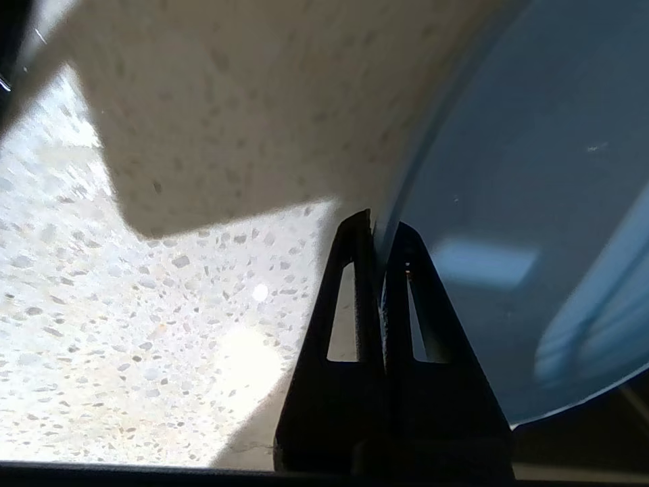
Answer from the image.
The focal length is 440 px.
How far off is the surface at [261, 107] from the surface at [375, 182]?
4.3 centimeters
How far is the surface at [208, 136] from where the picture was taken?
11.7 centimeters
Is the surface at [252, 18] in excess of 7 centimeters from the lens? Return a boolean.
true
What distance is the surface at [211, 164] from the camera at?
12.2 centimeters
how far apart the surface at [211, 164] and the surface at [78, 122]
3.3 centimeters
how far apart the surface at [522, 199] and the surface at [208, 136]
10.7 centimeters
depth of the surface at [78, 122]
10.6 centimeters
